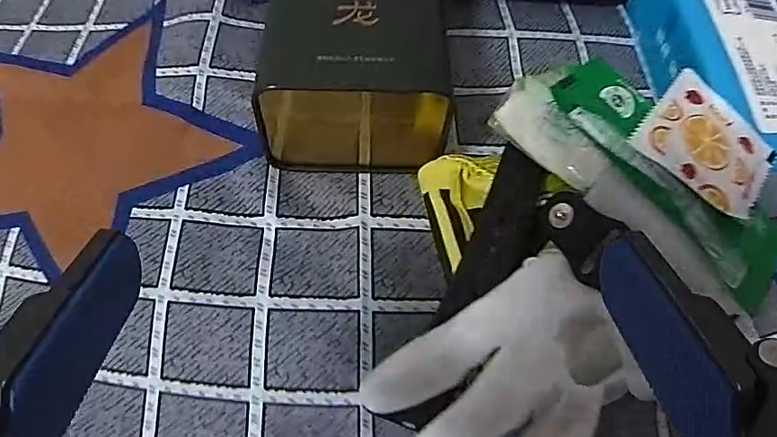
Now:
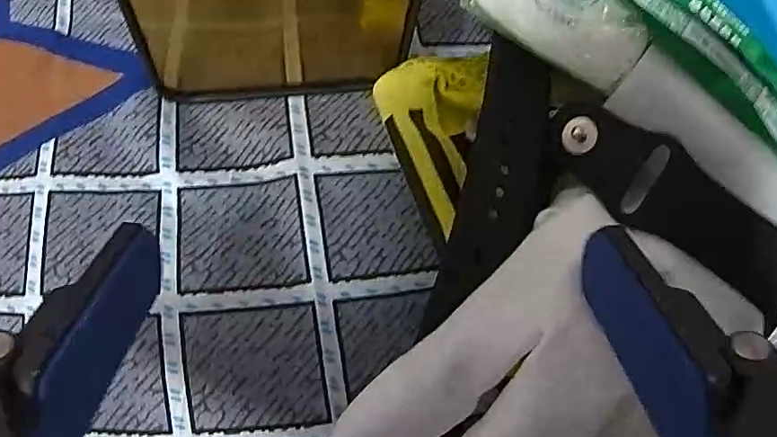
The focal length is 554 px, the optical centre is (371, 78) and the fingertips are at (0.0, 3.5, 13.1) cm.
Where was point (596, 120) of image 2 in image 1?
[574, 207]
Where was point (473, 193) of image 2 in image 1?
[474, 249]
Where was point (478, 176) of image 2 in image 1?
[478, 239]
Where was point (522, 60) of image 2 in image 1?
[523, 164]
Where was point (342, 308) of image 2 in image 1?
[378, 317]
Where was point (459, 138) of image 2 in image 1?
[474, 211]
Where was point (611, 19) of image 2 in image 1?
[587, 145]
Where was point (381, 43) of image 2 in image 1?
[426, 142]
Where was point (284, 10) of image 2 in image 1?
[361, 111]
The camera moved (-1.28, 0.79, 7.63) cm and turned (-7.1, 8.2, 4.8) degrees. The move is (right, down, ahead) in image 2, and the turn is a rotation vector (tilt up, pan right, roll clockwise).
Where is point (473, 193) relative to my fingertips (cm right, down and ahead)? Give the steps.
In image 1: (474, 249)
Lens distortion: too large to triangulate
Estimated depth ~ 13.9 cm
Right of the camera = (x - centre x) * depth / focal length = (473 - 371) * 13.9 / 554 = 2.6 cm
Down from the camera = (y - centre y) * depth / focal length = (193 - 78) * 13.9 / 554 = 2.9 cm
From the fingertips = (right, down, depth) - fingertips = (2.6, 2.9, 13.9) - (0.0, 3.5, 13.1) = (2.6, -0.6, 0.8) cm
Would closing now pinch that exact spot? maybe
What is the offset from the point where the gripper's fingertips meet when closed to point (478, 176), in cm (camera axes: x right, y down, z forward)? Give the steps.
In image 1: (478, 239)
Lens distortion: small
With the camera's turn undone = (478, 239) rotated by (7.1, -8.2, -4.8) degrees = (405, 159)
Parallax in x = 405 - 478 = -73 px
Pixels from centre = 405 - 371 = 34 px
Depth = (focal length * move right - pixels from centre * move ahead) / parallax = (554 * (-1.28) - 34 * 7.63) / (-73) = (-709.12 - 259.42) / (-73) = -968.54 / (-73) = 13.3 cm
Right of the camera = (x - centre x) * depth / focal length = (478 - 371) * 13.3 / 554 = 2.6 cm
Down from the camera = (y - centre y) * depth / focal length = (176 - 78) * 13.3 / 554 = 2.4 cm
From the fingertips = (right, down, depth) - fingertips = (2.6, 2.4, 13.3) - (0.0, 3.5, 13.1) = (2.6, -1.1, 0.2) cm
Would closing now pinch that exact spot? maybe
